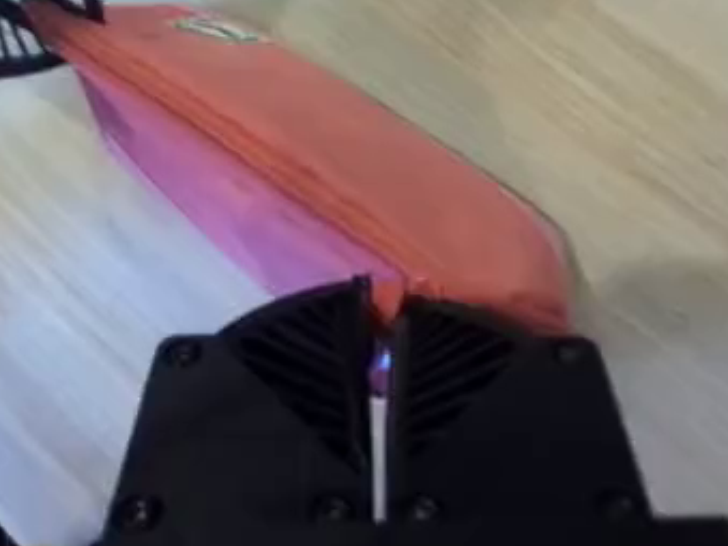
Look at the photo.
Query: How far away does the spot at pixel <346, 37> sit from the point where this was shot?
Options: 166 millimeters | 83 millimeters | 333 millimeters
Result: 333 millimeters
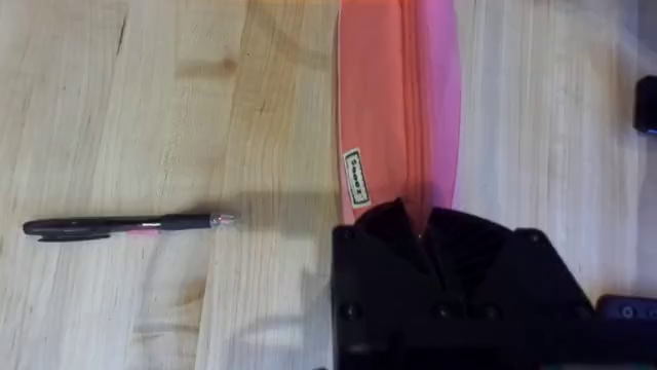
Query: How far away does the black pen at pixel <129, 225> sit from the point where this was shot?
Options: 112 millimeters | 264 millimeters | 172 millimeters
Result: 264 millimeters
